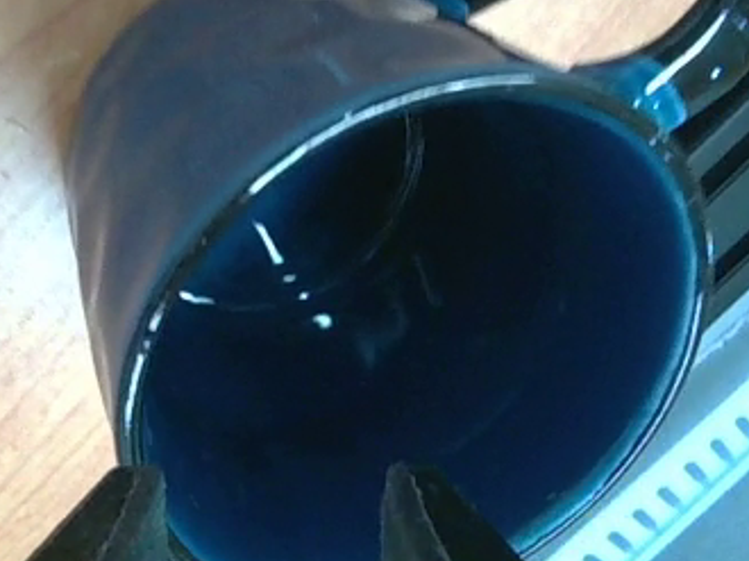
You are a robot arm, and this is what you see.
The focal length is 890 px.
- Say whether the arm needs to shift left or right to align with the dark blue glazed mug.
- Right
- Compute the distance along the gripper's forward axis from the finger tips to the dark blue glazed mug. Report lengths in centimeters.
- 10.6 cm
